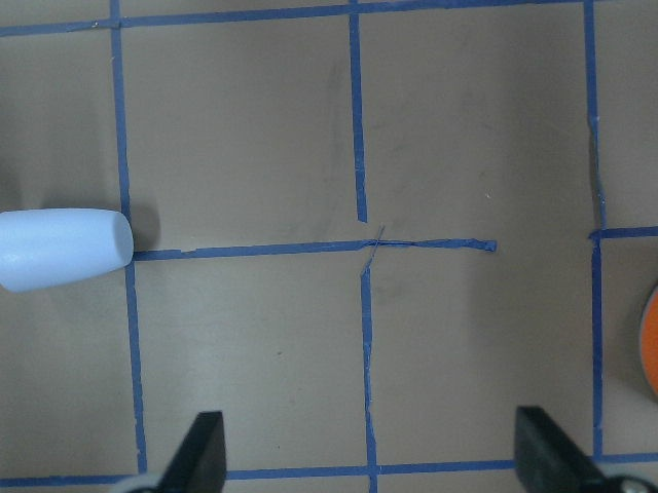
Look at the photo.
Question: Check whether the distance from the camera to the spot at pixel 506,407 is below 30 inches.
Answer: Yep

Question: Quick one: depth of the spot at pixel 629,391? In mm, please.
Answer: Its depth is about 490 millimeters.

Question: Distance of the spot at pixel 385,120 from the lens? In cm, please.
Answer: Approximately 48.6 centimeters.

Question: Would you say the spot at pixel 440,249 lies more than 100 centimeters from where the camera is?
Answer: Nope

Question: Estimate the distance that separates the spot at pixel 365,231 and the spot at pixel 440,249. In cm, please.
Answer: About 7.9 centimeters, straight-line.

